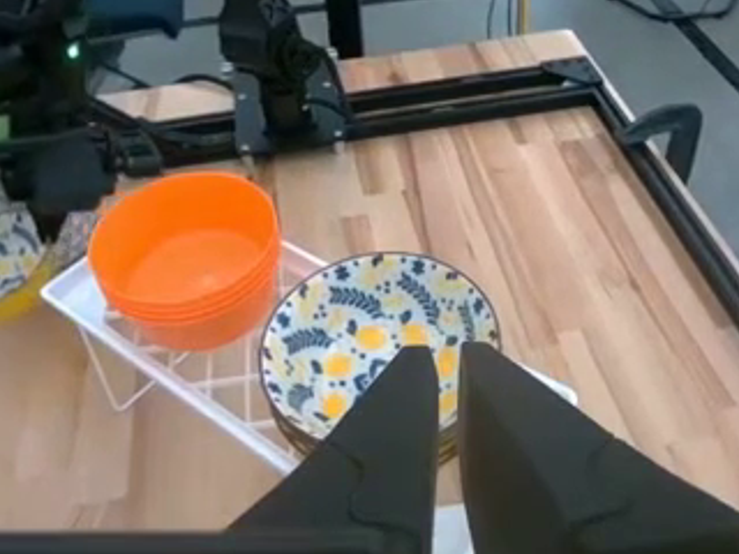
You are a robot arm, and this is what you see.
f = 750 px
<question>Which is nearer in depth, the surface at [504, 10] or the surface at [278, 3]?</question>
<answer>The surface at [278, 3], by the look of it.</answer>
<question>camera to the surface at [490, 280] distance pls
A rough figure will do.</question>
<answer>712 mm from the camera.</answer>
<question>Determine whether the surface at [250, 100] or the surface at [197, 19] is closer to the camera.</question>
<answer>The surface at [250, 100], by the look of it.</answer>
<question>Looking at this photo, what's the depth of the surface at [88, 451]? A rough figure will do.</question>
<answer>Around 616 mm.</answer>
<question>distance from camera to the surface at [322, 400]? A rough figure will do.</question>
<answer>It's roughly 405 mm from the lens.</answer>
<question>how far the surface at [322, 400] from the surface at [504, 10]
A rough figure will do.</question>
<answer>About 2631 mm, straight-line.</answer>
